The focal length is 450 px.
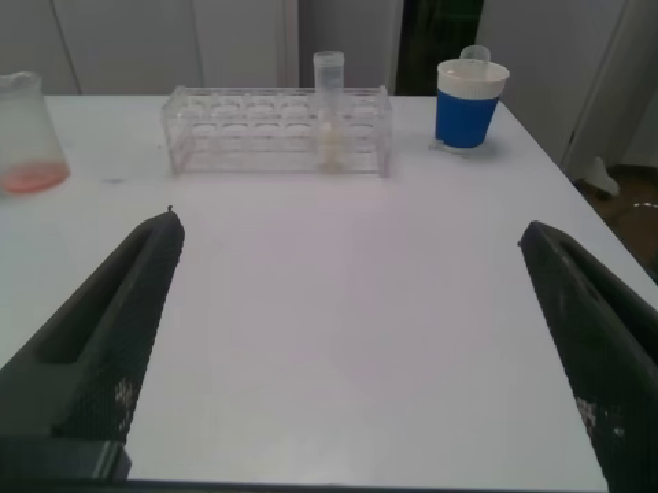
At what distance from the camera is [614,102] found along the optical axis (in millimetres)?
1583

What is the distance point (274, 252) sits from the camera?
388mm

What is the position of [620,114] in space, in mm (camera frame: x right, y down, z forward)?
(1063, -483, 1651)

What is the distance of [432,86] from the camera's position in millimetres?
2541

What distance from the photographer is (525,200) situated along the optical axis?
0.457 meters

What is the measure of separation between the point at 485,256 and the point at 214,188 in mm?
277

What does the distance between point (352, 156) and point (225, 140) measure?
0.146m

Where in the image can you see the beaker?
(3, 130)

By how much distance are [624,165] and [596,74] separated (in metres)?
0.602

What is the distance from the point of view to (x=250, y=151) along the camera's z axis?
0.502 m

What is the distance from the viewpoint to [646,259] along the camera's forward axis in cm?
144.7

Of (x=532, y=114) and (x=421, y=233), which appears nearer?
(x=421, y=233)

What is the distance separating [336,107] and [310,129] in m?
0.037

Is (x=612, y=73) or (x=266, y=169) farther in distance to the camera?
(x=612, y=73)

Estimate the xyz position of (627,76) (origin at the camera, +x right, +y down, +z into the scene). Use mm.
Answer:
(1008, -577, 1531)

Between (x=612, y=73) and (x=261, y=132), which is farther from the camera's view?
(x=612, y=73)

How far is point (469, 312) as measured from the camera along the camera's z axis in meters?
0.337

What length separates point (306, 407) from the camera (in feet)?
0.899
